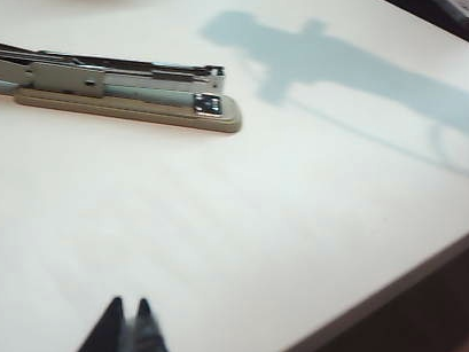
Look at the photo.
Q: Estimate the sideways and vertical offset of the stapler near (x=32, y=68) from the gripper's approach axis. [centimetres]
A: Left: 9.3 cm, down: 6.8 cm
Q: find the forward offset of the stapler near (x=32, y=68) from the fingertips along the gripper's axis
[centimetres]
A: Approx. 25.9 cm
